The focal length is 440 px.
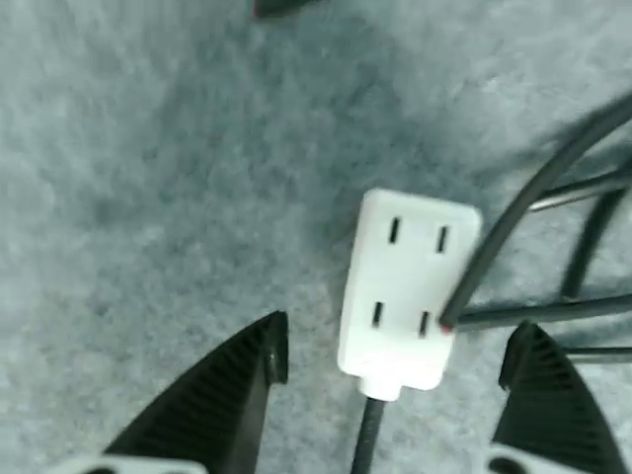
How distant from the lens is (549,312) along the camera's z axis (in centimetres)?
13.2

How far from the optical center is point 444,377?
13.6 cm

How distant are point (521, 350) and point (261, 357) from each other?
2.39 inches

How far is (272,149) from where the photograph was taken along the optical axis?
125mm

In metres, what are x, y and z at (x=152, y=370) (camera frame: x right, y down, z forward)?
(-0.052, 0.039, 0.132)

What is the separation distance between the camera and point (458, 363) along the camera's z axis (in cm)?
13.5

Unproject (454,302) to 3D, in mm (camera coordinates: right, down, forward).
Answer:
(30, 15, 103)

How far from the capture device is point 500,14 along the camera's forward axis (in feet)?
0.404

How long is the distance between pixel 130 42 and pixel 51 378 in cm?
9.9

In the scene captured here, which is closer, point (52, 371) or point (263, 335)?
point (263, 335)

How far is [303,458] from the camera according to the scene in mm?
138

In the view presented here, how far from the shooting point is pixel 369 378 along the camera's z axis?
0.122 meters

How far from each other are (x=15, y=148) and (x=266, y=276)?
0.078 meters

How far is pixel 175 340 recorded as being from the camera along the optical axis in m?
0.131

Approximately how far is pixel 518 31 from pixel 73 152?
0.128m

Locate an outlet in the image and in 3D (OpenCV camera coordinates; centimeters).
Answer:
(407, 286), at (2.1, 1.3, 11.7)

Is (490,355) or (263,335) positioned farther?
(490,355)
